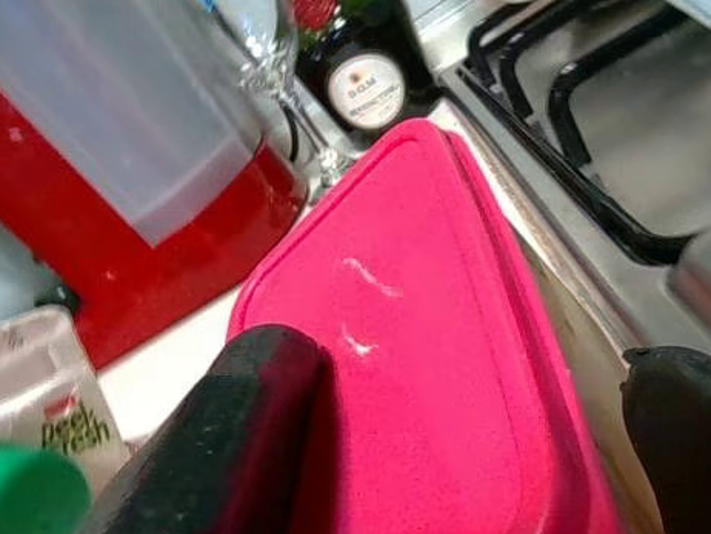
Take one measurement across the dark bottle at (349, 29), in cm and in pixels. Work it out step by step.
Actual size ≈ 8.2 cm
Edge pixels: (300, 49), (405, 8)
Apparent size = √((405 - 300)² + (49 - 8)²) = 113 px
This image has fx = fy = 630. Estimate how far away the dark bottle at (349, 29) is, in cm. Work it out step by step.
Depth = focal length · actual size / apparent size = 630 · 8.2 / 113 = 45.7 cm
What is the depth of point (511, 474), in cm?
7.6
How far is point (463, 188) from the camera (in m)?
0.111
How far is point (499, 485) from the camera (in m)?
0.076
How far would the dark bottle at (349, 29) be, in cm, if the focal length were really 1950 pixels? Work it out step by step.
Depth = focal length · actual size / apparent size = 1950 · 8.2 / 113 = 141.5 cm
